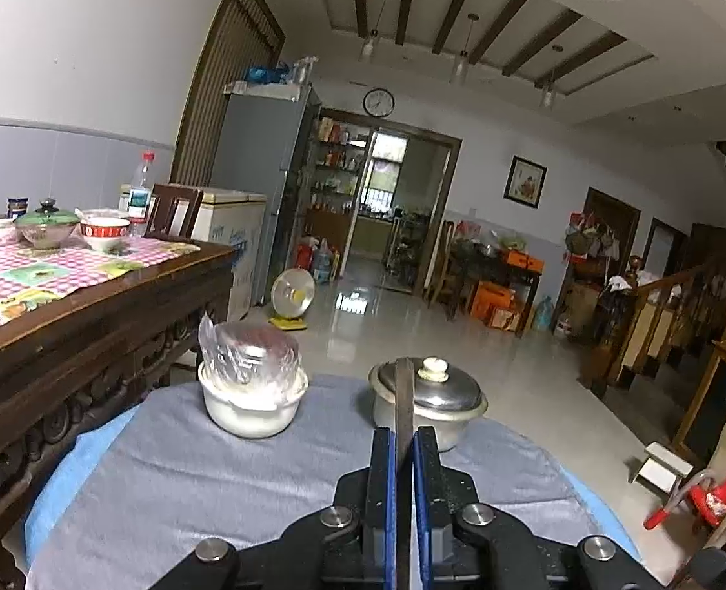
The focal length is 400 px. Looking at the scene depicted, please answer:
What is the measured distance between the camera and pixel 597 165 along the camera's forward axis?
4437mm

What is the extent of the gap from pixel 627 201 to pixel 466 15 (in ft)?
11.50

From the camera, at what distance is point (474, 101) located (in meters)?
4.37

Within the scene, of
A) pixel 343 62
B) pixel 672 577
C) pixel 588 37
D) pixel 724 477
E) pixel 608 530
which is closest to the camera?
pixel 608 530

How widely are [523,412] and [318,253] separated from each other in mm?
2966

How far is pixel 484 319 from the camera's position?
434.7 cm

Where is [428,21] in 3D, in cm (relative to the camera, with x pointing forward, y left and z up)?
(298.4, -52.6, 254.1)

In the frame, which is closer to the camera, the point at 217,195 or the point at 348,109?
the point at 217,195

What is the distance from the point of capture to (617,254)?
4.70m

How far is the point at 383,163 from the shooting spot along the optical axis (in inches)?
192.95

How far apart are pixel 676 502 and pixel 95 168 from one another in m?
3.11

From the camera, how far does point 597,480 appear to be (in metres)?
1.62

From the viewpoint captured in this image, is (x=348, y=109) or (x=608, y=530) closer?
(x=608, y=530)

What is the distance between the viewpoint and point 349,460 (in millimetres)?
586

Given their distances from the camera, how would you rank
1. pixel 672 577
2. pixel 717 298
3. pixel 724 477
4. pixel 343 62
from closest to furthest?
pixel 672 577
pixel 724 477
pixel 717 298
pixel 343 62

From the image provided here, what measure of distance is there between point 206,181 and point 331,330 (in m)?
1.57

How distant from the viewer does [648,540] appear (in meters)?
1.14

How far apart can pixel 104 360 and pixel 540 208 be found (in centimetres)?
506.6

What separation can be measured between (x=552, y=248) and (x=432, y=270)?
5.352ft

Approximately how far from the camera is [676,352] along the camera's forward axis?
107.22 inches

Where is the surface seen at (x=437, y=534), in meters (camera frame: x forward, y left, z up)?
(0.069, -0.014, -0.048)

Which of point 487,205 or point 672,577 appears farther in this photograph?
point 487,205

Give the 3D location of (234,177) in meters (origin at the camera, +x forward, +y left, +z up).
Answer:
(2.901, 1.008, 0.931)
